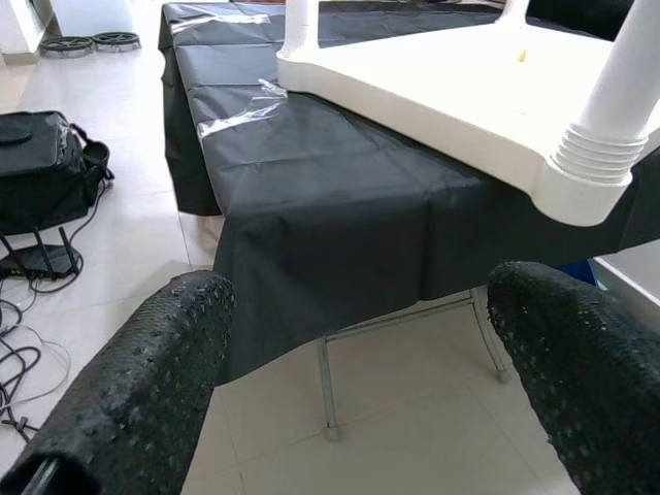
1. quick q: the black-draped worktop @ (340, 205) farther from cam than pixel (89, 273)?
no
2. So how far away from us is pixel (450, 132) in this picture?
0.36 metres.
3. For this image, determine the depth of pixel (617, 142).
It's about 0.27 metres away.
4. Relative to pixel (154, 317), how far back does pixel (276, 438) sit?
0.81 metres more distance.
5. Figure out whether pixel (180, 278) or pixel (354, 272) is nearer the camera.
Pixel (180, 278) is closest.
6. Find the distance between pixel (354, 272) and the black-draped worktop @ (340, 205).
Around 0.05 metres.
